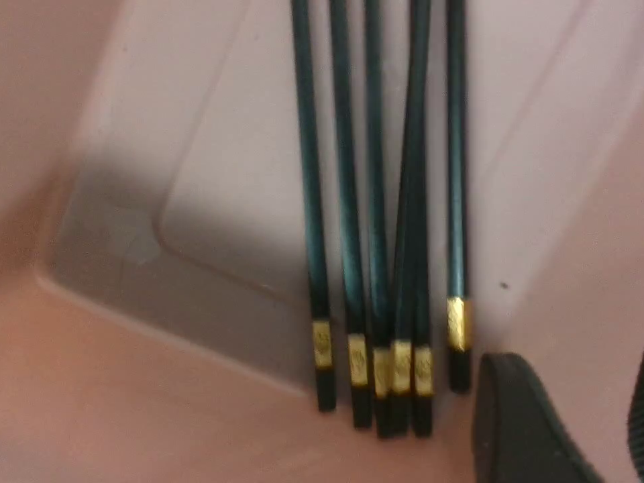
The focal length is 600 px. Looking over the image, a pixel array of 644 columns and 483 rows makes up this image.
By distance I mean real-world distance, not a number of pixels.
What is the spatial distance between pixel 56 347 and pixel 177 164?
0.252 ft

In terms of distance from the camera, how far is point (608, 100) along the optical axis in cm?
22.0

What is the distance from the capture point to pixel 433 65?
0.715 feet

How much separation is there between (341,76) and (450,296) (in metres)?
0.093

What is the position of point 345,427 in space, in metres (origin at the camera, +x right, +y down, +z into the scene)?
(0.010, 0.074, 0.240)

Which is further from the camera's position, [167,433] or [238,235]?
[238,235]

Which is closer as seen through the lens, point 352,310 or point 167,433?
point 167,433

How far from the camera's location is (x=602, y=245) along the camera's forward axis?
204 mm

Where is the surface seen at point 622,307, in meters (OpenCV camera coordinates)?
(0.092, 0.020, 0.184)

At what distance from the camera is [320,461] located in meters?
0.219

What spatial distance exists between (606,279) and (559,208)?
42 millimetres

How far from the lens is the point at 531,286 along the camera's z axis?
9.11 inches

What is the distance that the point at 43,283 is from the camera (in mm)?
235

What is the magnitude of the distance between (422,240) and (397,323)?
0.110 ft

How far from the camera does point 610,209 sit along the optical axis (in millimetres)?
207

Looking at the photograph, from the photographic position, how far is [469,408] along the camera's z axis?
0.797ft

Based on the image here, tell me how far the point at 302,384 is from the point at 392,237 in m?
0.070

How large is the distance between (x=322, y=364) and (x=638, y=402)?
145 mm

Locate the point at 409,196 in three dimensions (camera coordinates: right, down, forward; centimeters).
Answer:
(3.3, -1.7, 22.5)

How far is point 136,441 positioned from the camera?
0.631ft
